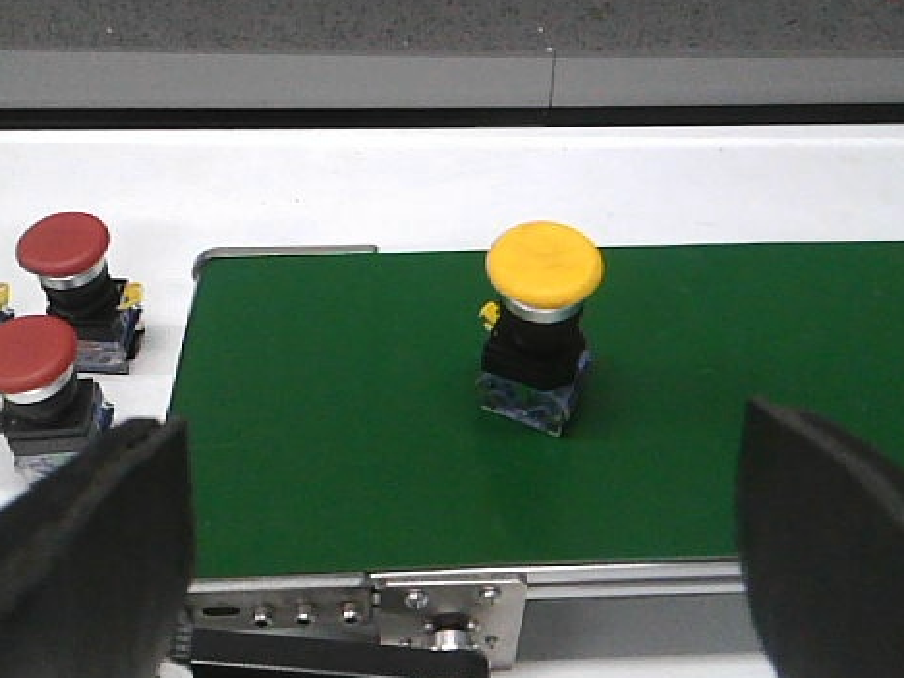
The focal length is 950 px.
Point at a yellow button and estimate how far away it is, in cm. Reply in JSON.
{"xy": [543, 263], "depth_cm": 31.2}
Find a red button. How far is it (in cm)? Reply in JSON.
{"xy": [66, 244], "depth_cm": 40.6}
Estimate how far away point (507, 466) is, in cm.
33.7
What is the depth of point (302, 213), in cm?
53.3
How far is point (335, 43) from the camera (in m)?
0.551
